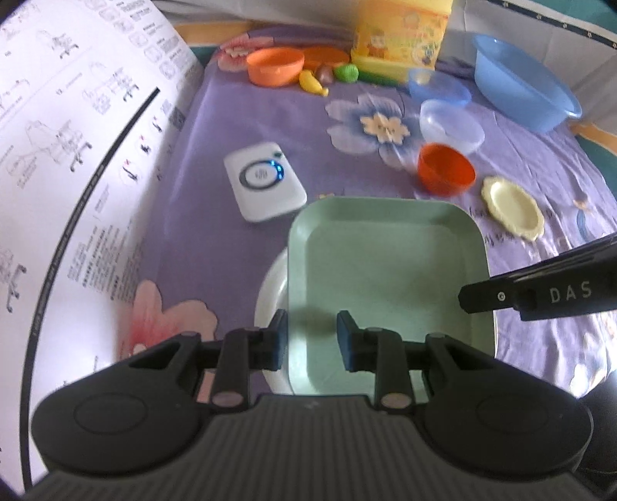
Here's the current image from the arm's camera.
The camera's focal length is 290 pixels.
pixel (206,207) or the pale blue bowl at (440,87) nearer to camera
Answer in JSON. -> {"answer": "pixel (206,207)"}
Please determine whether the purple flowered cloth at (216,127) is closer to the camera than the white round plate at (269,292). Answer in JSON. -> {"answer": false}
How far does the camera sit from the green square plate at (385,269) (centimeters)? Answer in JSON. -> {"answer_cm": 17.8}
